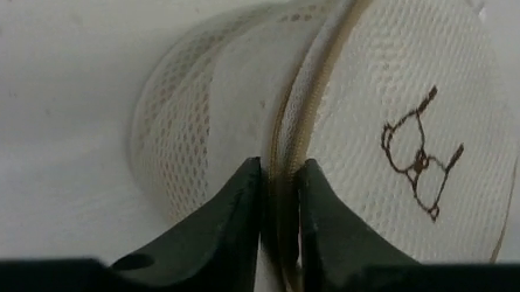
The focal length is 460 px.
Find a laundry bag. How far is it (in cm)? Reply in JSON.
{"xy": [368, 78], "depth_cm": 16.7}
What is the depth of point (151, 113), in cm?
24.2
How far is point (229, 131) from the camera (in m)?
0.183
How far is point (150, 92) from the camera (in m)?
0.248
